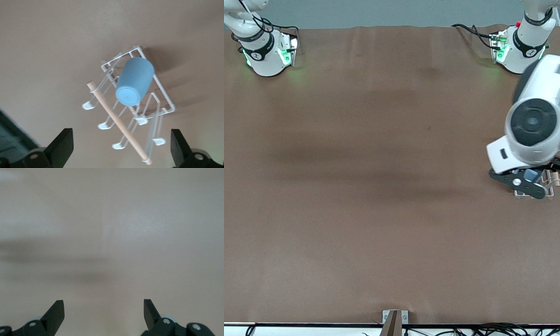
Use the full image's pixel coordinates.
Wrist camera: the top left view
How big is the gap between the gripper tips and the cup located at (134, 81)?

17.5 cm away.

